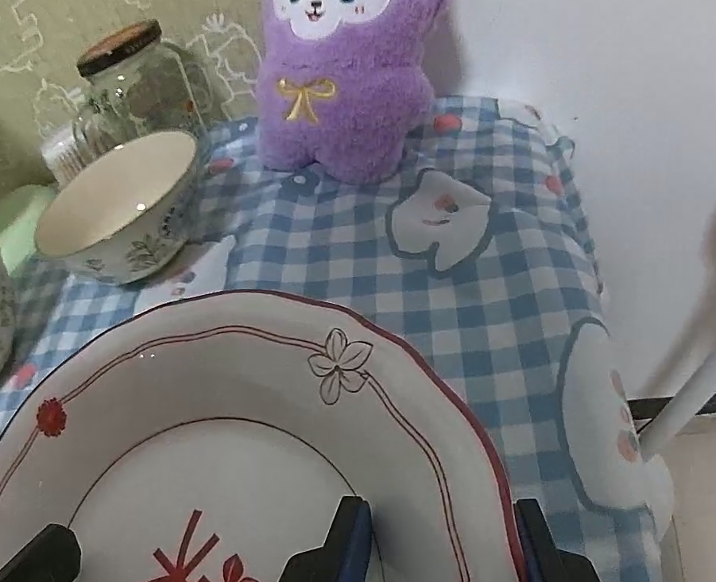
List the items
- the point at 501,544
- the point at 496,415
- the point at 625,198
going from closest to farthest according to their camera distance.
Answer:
1. the point at 501,544
2. the point at 496,415
3. the point at 625,198

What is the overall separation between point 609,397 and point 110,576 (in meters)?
0.222

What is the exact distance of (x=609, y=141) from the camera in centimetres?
43.6

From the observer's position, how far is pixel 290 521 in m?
0.126

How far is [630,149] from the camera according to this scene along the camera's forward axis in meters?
0.438

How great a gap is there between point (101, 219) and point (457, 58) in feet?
1.034

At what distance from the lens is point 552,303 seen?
0.243 metres

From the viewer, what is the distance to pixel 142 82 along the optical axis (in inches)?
13.07

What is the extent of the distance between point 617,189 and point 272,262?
387mm

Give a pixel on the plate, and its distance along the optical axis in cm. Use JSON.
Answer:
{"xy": [203, 448], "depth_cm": 14.4}

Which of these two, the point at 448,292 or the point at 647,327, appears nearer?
the point at 448,292

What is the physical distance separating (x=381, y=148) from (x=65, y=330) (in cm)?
25.9

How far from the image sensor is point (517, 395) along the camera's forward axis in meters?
0.219

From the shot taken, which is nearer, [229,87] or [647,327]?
[229,87]

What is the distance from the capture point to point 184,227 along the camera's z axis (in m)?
0.301

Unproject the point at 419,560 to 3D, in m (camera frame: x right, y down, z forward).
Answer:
(0.013, 0.061, 0.098)

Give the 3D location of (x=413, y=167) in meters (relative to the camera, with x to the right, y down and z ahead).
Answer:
(0.037, -0.090, 0.345)

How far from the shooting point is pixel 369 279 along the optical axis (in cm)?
28.5
